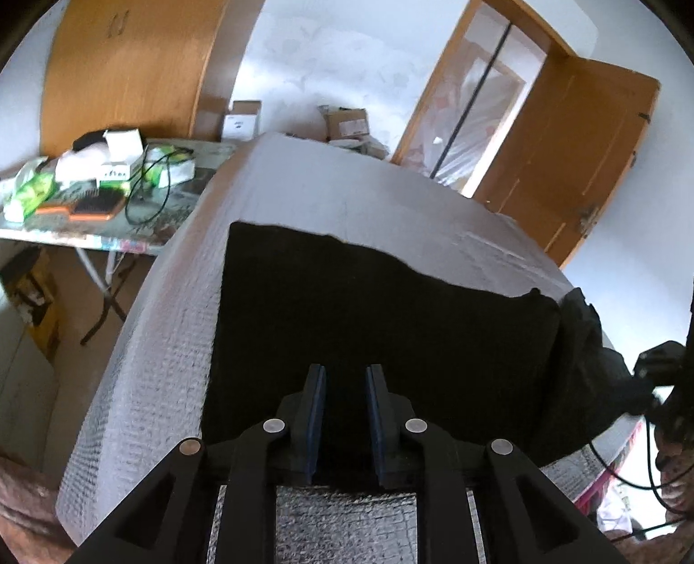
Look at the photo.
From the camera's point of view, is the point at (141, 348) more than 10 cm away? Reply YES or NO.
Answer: YES
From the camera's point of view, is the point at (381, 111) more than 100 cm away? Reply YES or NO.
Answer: YES
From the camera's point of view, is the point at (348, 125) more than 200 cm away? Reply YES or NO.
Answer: NO
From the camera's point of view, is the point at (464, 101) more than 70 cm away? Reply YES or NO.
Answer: YES
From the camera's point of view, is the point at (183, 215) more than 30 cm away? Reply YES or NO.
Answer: YES
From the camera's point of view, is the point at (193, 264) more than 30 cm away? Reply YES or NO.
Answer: NO
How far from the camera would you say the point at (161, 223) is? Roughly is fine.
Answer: 41 cm
